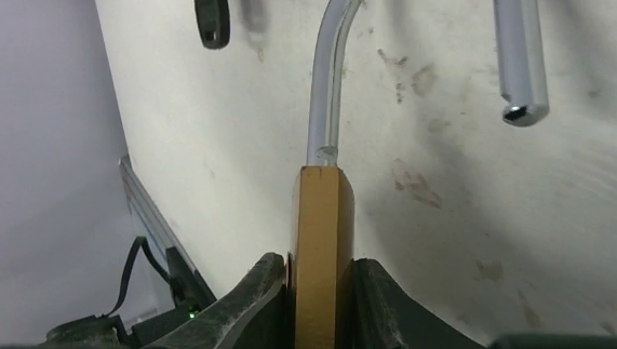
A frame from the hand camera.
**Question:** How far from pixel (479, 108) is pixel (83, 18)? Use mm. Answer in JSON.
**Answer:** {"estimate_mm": 537}

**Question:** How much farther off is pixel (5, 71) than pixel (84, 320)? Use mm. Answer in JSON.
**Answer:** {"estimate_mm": 122}

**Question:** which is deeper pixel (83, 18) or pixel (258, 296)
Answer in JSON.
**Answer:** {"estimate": "pixel (83, 18)"}

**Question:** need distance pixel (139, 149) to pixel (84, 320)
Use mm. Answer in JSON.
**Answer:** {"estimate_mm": 193}

